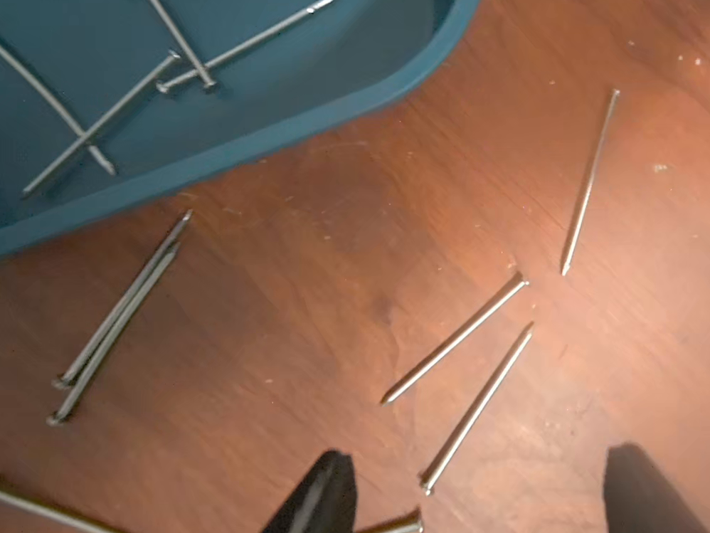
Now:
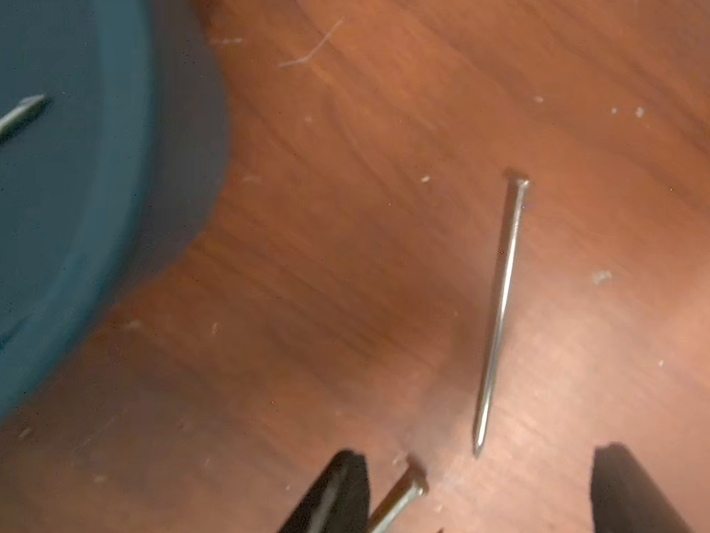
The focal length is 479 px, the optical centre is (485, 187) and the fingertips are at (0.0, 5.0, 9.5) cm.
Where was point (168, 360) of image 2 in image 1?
[378, 169]
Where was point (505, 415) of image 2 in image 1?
[585, 251]
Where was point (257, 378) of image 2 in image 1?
[430, 192]
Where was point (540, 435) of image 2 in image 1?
[607, 270]
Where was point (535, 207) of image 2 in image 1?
[621, 113]
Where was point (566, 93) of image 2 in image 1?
[649, 42]
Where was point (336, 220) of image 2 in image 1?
[493, 99]
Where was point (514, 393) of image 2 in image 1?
[593, 237]
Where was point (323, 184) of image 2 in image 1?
[488, 75]
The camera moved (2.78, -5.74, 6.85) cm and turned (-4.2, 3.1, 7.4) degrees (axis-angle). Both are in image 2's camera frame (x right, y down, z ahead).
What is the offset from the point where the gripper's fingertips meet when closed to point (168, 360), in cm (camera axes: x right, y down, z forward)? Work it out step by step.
In image 1: (378, 169)
Lens distortion: small
Without the rotation = (378, 169) rotated by (4.2, -3.1, -7.4) degrees = (346, 149)
Parallax in y = 149 - 360 = -211 px
Pixels from centre = 149 - 187 = -38 px
Depth = (focal length * move down - pixels from centre * move ahead) / parallax = (479 * (-5.74) - (-38) * 6.85) / (-211) = (-2749.46 - (-260.3)) / (-211) = -2489.16 / (-211) = 11.8 cm
Right of the camera ≈ -7.8 cm
Down from the camera ≈ 4.0 cm
From the fingertips = (right, down, depth) - fingertips = (-7.8, 4.0, 11.8) - (0.0, 5.0, 9.5) = (-7.8, -1.0, 2.3) cm
If I closed now, would that point be between the fingertips? no
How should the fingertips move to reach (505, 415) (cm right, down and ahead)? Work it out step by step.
In image 1: (585, 251)
Lens distortion: small
Without the rotation = (585, 251) rotated by (4.2, -3.1, -7.4) degrees = (563, 204)
Parallax in y = 204 - 415 = -211 px
Pixels from centre = 204 - 187 = 17 px
Depth = (focal length * move down - pixels from centre * move ahead) / parallax = (479 * (-5.74) - 17 * 6.85) / (-211) = (-2749.46 - 116.45) / (-211) = -2865.91 / (-211) = 13.6 cm
Right of the camera ≈ 0.6 cm
Down from the camera ≈ 6.1 cm
From the fingertips = (right, down, depth) - fingertips = (0.6, 6.1, 13.6) - (0.0, 5.0, 9.5) = (0.6, 1.1, 4.1) cm
If I closed now, would that point be between the fingertips? no
